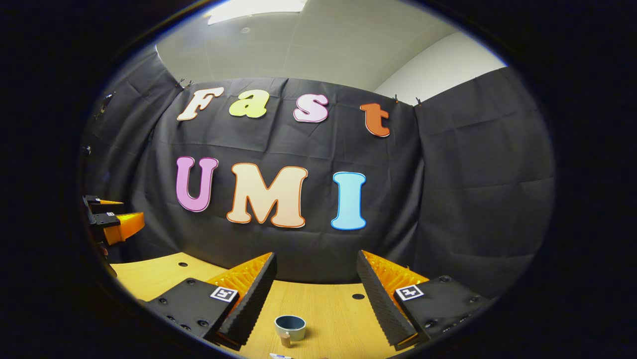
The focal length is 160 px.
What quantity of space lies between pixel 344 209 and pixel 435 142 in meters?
0.76

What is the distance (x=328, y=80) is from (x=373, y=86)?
84.5cm

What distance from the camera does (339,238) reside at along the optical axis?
0.68m

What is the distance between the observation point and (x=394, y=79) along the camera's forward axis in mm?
1697

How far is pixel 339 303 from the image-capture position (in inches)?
18.02

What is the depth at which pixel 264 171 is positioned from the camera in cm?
72.2

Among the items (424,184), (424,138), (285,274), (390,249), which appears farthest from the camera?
(424,138)

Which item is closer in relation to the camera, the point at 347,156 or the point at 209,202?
the point at 209,202

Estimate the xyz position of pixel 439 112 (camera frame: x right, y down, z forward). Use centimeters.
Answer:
(84.5, -56.6, 77.2)

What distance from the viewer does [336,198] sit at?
73.6 cm

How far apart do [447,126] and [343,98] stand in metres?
0.74

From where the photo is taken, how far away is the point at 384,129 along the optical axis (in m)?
0.93

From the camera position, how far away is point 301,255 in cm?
65.6

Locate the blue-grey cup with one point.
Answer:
[290,327]

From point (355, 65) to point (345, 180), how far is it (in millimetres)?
2361

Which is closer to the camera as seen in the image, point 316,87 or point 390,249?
point 390,249

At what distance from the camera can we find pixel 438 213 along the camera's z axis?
2.113 ft

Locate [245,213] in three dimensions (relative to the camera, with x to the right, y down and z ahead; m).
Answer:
(-0.331, 0.149, 0.658)
